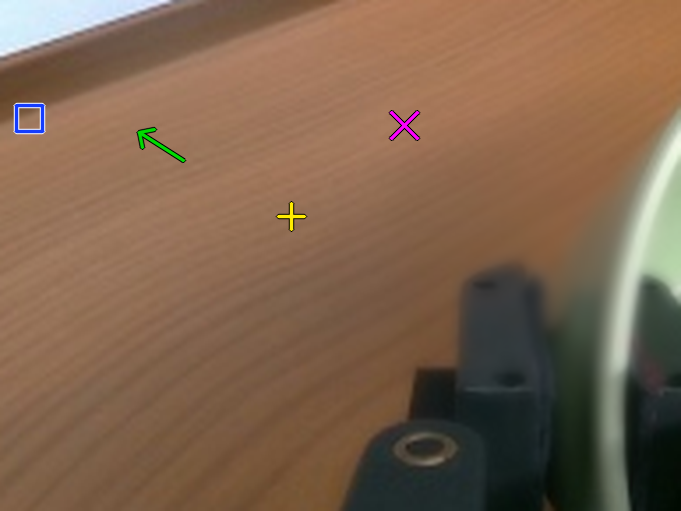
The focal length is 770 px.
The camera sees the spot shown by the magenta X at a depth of 202 millimetres.
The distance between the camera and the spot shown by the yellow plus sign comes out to 187 millimetres.
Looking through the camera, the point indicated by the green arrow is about 189 millimetres away.
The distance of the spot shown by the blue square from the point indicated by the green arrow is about 22 millimetres.
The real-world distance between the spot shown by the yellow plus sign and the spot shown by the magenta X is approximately 40 millimetres.
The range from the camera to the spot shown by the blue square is 185 millimetres.
